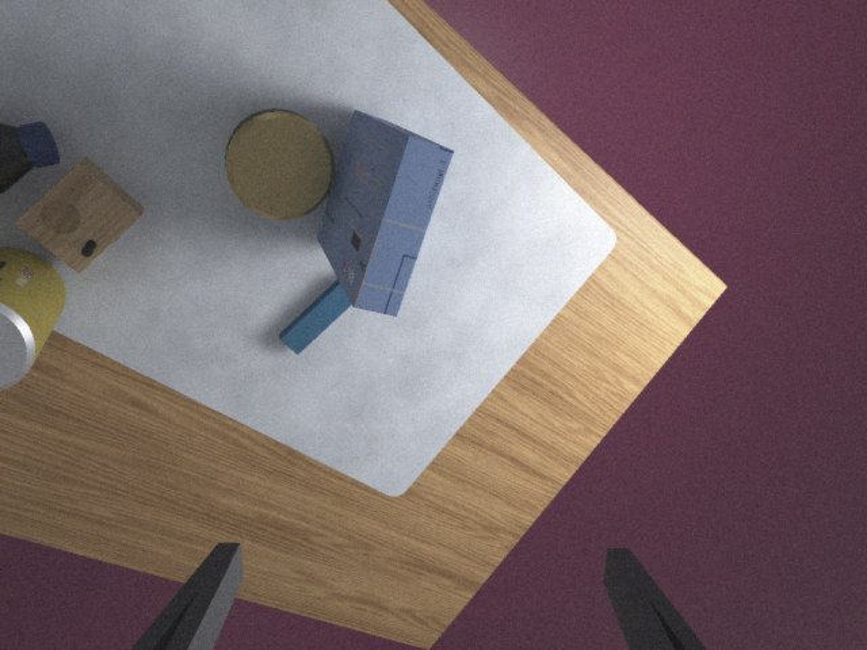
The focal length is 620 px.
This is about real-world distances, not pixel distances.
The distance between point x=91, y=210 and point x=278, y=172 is 5.6 inches.
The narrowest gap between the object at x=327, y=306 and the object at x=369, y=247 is 1.0 inches.
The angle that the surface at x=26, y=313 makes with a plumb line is 1°.
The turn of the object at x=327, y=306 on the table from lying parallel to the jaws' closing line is 41°.
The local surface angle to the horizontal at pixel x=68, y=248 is 0°.
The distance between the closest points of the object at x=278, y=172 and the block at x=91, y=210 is 2.8 inches.
